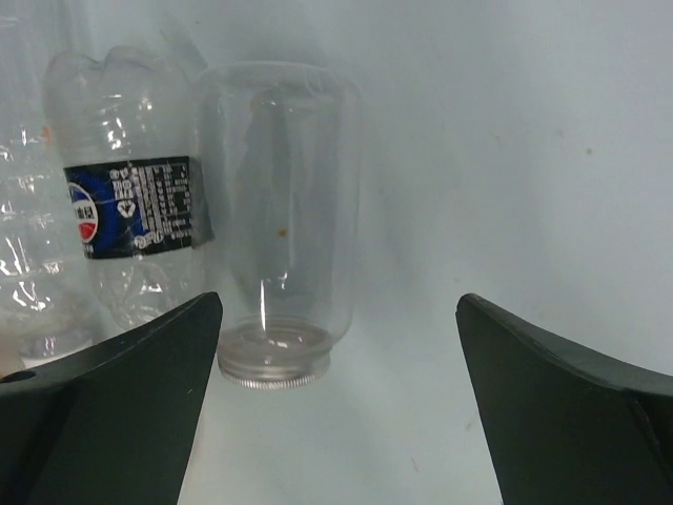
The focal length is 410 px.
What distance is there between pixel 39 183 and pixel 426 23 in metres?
0.210

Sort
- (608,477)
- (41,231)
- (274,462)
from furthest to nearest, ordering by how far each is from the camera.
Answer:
(274,462) → (41,231) → (608,477)

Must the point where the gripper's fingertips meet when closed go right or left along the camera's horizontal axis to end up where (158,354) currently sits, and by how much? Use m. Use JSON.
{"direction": "left", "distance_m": 0.044}

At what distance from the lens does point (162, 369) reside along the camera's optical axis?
0.334 feet

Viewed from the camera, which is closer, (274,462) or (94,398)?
(94,398)

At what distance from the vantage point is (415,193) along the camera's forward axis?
0.681ft

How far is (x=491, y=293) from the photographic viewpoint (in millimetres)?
211

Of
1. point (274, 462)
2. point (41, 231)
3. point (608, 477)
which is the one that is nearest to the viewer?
point (608, 477)

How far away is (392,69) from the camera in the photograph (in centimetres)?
19.9

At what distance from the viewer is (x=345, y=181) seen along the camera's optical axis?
0.692ft

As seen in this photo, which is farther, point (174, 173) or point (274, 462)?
point (274, 462)

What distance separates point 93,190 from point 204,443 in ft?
0.537

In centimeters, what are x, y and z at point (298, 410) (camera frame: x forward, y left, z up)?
(23.7, 2.5, -9.0)

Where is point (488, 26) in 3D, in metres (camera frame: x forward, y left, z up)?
(0.190, -0.069, 0.107)

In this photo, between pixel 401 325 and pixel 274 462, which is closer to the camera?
pixel 401 325

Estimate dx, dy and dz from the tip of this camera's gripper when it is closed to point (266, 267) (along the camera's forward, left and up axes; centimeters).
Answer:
(4.8, 3.5, 1.1)

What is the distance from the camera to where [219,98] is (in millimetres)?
194

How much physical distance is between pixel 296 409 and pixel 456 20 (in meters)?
0.220

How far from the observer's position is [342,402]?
0.763 ft

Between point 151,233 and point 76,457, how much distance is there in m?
0.119

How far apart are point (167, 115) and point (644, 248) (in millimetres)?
231

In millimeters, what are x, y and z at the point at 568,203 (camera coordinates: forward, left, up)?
(199, -110, 25)

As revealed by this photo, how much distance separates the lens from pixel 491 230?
0.206 m

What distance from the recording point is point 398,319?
220 mm

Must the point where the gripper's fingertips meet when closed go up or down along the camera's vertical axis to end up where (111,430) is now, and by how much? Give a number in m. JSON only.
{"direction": "down", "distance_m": 0.018}

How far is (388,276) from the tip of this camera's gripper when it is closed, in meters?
0.072

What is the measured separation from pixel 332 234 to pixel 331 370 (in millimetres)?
77
